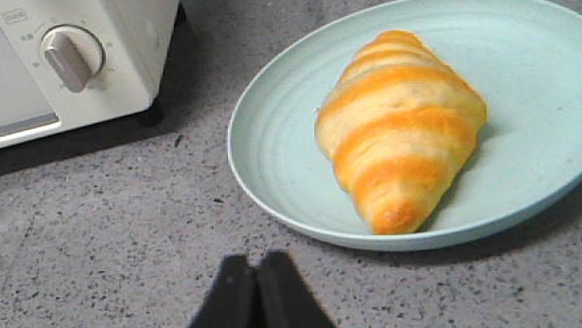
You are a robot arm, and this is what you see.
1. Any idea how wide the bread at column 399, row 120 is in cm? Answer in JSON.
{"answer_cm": 7.5}
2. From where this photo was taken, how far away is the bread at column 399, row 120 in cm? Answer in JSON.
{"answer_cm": 29.9}
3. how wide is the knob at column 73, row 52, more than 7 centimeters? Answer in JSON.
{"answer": false}
